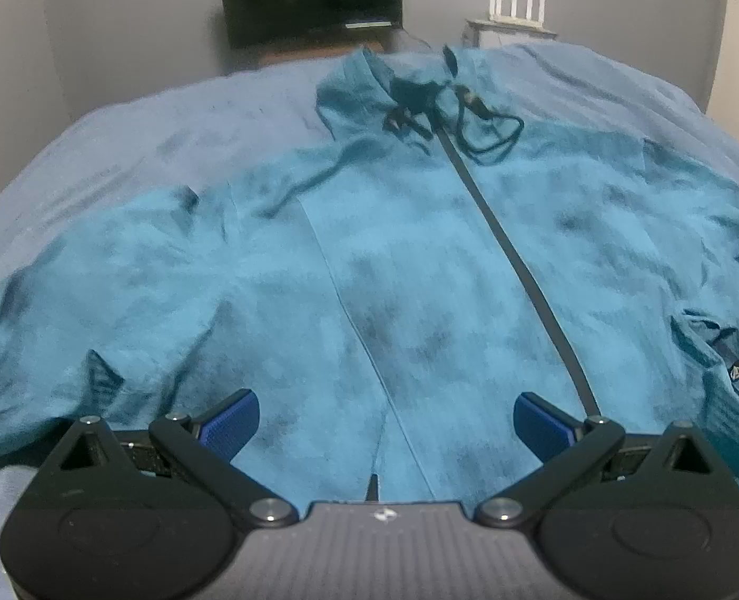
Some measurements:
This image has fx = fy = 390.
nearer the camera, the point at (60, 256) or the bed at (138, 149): The point at (60, 256)
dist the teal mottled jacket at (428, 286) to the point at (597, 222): 0.206 m
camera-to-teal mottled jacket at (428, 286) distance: 0.316 m
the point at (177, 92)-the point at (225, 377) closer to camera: The point at (225, 377)
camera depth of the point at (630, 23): 1.309 m
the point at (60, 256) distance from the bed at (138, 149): 0.334 m
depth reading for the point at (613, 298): 0.299 m
